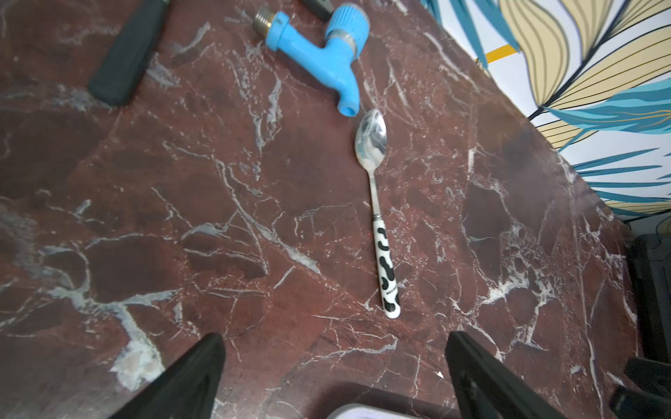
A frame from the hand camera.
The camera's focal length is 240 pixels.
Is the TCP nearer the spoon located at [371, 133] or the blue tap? spoon
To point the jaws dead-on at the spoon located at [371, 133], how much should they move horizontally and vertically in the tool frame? right 3.5 cm, up 4.7 cm
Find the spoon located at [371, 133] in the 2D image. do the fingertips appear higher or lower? lower
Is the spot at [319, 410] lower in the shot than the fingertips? yes
